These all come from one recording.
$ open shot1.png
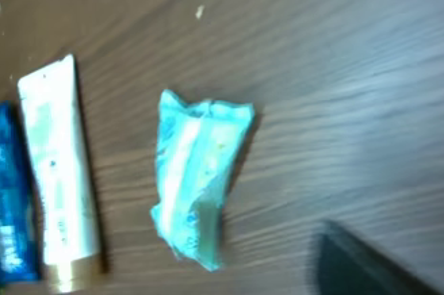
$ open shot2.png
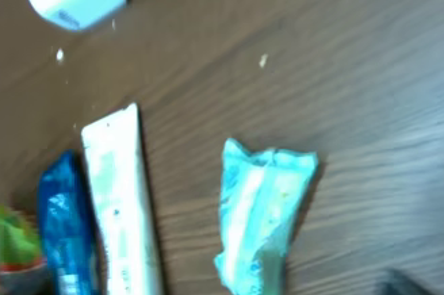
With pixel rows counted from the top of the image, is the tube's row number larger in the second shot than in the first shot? yes
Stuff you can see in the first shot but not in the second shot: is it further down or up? down
